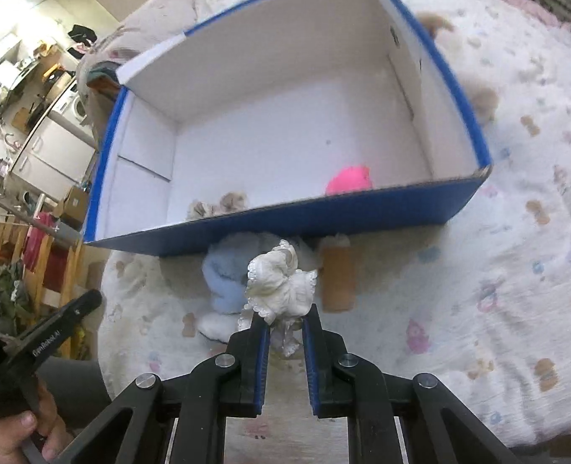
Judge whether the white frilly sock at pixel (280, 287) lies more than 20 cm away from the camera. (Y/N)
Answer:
N
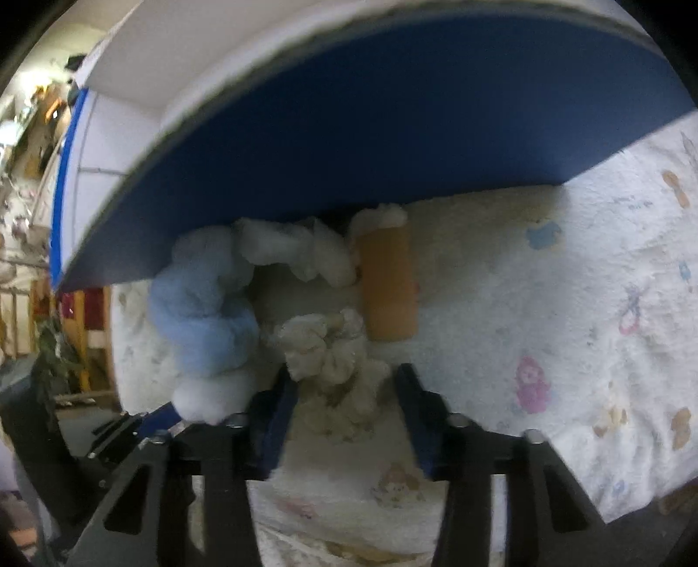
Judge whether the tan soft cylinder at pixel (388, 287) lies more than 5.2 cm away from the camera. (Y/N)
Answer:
Y
